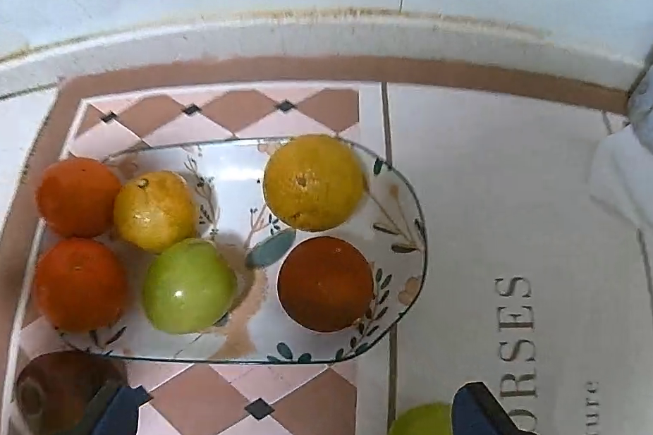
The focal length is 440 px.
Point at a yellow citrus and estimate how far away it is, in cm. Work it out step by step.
Position in the image: (314, 182)
Edges: (265, 200), (361, 166)
Size in pixels = √((361 − 265)² + (200 − 166)²) = 102 px
True size ≈ 6.1 cm
Depth = focal length × true size ÷ size in pixels = 440 × 6.1 ÷ 102 = 26.3 cm
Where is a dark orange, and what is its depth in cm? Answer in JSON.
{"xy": [326, 284], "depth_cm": 22.6}
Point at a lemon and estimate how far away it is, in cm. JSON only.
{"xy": [156, 210], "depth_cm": 25.3}
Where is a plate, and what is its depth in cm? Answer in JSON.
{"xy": [410, 225], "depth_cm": 27.1}
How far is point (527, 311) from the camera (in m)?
0.27
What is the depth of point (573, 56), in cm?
31.1
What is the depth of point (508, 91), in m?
0.33
